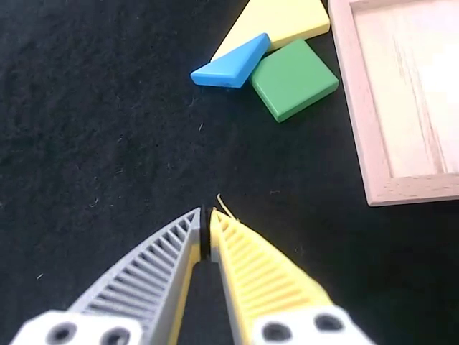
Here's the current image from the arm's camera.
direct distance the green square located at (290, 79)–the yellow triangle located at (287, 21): 3.8 cm
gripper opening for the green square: 3.7 cm
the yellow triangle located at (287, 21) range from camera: 18.4 cm
